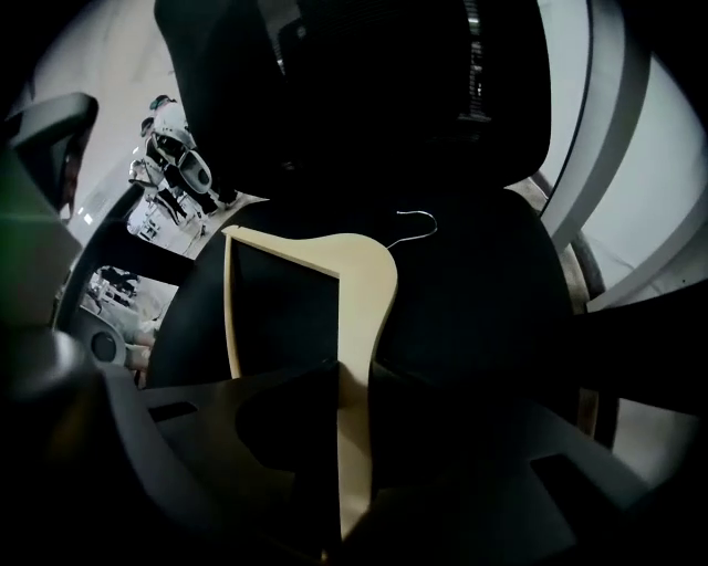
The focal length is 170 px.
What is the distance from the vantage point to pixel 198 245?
1.60 m

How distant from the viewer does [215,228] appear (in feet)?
5.46

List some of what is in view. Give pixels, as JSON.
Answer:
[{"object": "pale wooden clothes hanger", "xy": [355, 287]}]
